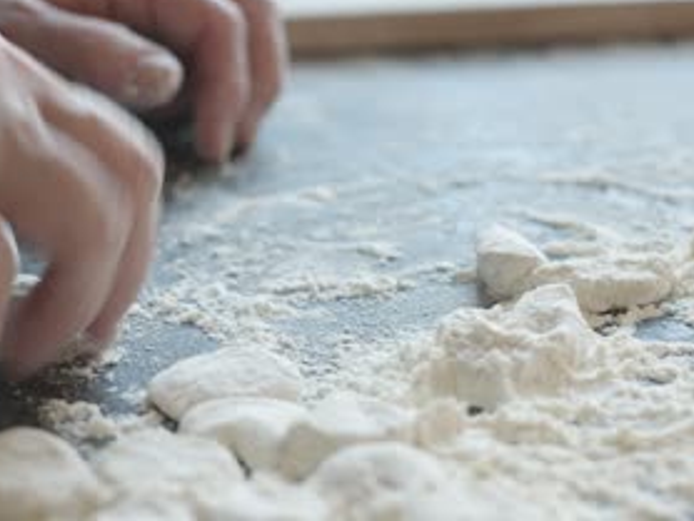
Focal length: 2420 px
the dough piece located at x=510, y=350 to the crumb of dough located at x=223, y=380 dist - 0.072 m
the crumb of dough located at x=223, y=380 long side - 0.038 m
